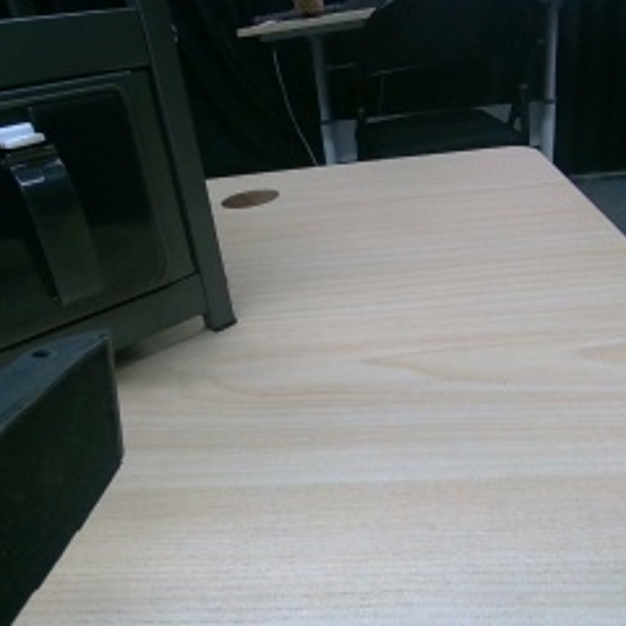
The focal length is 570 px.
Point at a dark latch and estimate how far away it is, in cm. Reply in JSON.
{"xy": [53, 220], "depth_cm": 27.4}
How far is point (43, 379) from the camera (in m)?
0.072
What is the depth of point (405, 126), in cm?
173.7
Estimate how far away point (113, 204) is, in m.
0.301
